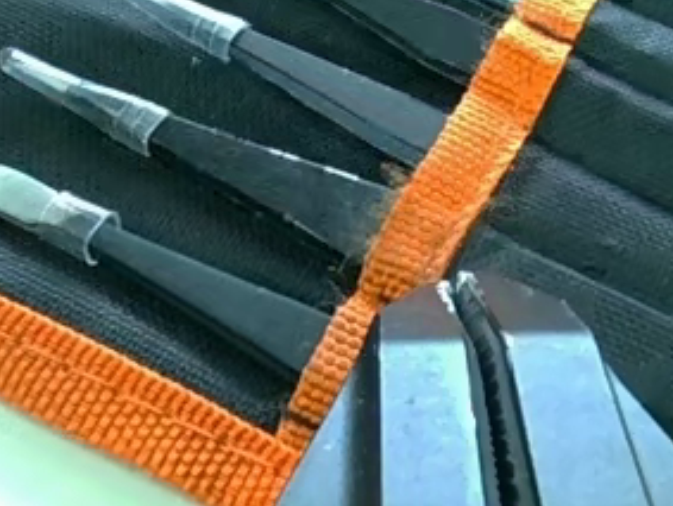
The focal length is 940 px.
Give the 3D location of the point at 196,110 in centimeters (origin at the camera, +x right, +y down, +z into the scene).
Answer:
(-1.8, -1.8, 12.2)

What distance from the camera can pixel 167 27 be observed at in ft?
0.419

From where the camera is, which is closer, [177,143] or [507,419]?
[507,419]

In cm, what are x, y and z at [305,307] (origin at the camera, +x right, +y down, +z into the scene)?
(-0.3, 0.6, 10.7)

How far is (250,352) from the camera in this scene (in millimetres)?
105

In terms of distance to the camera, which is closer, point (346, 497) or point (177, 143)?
point (346, 497)

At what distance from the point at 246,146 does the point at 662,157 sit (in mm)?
54

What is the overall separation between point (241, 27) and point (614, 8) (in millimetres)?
54

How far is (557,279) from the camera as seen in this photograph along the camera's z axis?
113 mm

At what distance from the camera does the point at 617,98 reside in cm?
12.5

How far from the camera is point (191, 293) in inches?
4.21

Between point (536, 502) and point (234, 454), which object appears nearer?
point (536, 502)

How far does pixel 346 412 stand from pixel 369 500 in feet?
0.046

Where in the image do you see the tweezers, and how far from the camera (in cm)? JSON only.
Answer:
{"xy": [229, 146], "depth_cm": 11.6}

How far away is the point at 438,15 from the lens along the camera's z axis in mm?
131

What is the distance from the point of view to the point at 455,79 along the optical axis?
0.418ft

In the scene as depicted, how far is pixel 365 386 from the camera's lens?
0.081 meters
